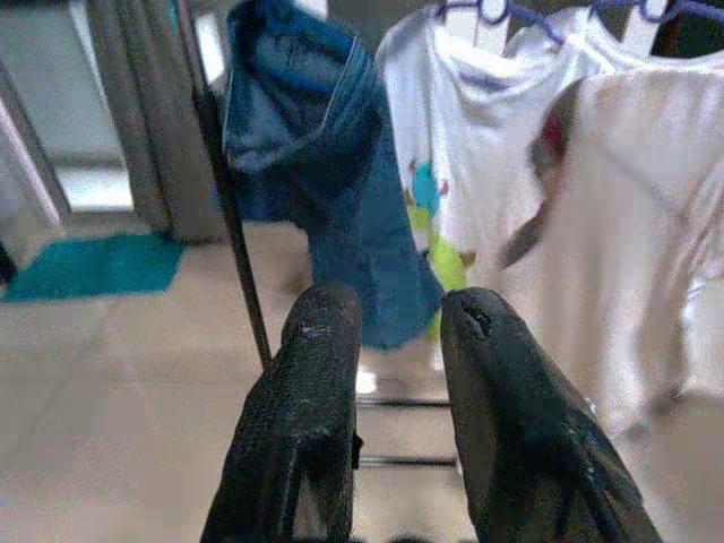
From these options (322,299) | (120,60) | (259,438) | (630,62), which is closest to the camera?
(259,438)

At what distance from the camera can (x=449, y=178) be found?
62.7 cm

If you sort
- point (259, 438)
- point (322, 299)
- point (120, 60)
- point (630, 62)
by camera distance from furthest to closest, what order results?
point (120, 60) > point (630, 62) > point (322, 299) > point (259, 438)

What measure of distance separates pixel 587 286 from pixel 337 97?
0.374 meters

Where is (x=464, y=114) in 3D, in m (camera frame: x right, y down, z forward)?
(0.122, -0.194, 0.571)

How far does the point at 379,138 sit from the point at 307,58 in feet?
0.495

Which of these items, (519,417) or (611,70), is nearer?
(519,417)

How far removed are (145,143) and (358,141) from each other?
0.975 meters

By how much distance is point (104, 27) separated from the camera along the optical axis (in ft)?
3.550

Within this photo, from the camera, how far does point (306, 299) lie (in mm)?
85

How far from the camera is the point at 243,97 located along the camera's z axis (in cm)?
56.8

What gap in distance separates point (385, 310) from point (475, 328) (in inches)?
18.34

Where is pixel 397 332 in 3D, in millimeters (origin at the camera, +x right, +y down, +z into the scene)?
(38, 73, 556)

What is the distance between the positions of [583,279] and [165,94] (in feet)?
3.518

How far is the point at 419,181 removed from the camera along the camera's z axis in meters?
0.661

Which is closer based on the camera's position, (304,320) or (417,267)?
(304,320)

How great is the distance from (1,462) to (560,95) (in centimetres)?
120.7

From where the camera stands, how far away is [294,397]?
0.063m

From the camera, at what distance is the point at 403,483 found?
2.918 feet

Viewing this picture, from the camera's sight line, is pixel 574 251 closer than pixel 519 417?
No

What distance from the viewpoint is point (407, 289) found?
546mm

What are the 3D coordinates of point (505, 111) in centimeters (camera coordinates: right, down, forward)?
(16.2, -18.6, 53.4)

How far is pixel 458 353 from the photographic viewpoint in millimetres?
81
